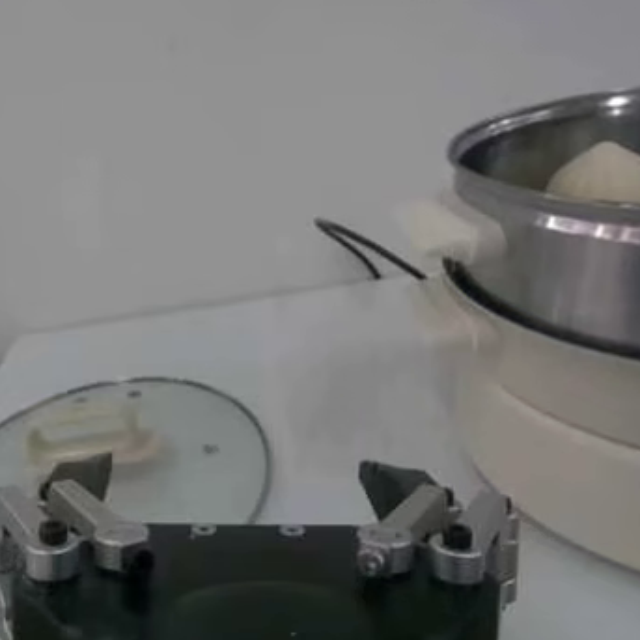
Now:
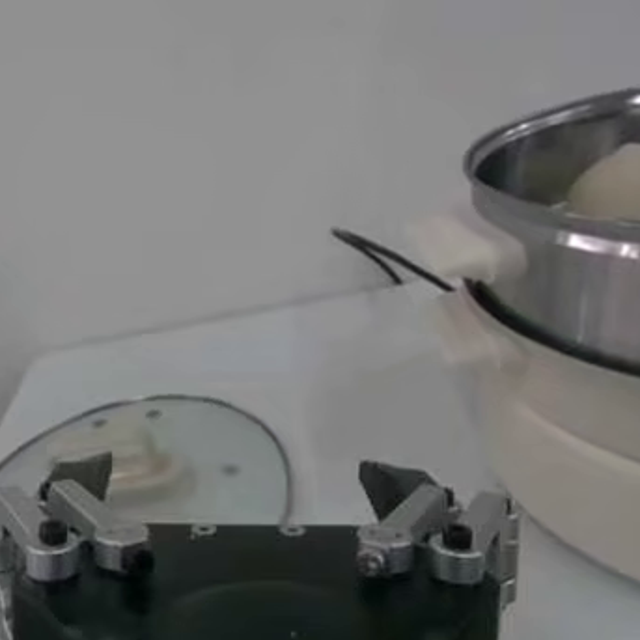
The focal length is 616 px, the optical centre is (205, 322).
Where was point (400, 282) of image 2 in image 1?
[379, 276]
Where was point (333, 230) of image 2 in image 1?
[315, 220]
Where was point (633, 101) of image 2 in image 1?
[607, 103]
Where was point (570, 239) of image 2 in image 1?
[547, 221]
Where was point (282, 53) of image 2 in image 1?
[273, 43]
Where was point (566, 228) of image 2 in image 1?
[544, 210]
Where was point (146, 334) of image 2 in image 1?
[128, 319]
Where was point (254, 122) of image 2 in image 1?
[243, 111]
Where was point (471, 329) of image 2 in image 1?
[450, 310]
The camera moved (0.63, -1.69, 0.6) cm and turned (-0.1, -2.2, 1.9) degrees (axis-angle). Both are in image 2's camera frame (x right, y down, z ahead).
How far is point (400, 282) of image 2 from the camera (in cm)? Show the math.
Same point in image 1: (379, 276)
Lens distortion: small
With the camera's turn undone = (379, 276) rotated by (0.1, 2.2, -1.9) degrees = (403, 268)
Shift in y = 268 - 282 = -14 px
Pixels from centre = 268 - 322 = -54 px
Depth = (focal length × move down - pixels from centre × move ahead) / shift = (616 × (-1.69) - (-54) × 0.6) / (-14) = (-1041.04 - (-32.4)) / (-14) = -1008.64 / (-14) = 72.0 cm
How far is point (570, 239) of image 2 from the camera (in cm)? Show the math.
Same point in image 1: (547, 221)
Lens distortion: small
With the camera's turn undone = (547, 221) rotated by (0.1, 2.2, -1.9) degrees = (575, 206)
Shift in y = 206 - 239 = -33 px
Pixels from centre = 206 - 322 = -116 px
Depth = (focal length × move down - pixels from centre × move ahead) / shift = (616 × (-1.69) - (-116) × 0.6) / (-33) = (-1041.04 - (-69.6)) / (-33) = -971.44 / (-33) = 29.4 cm
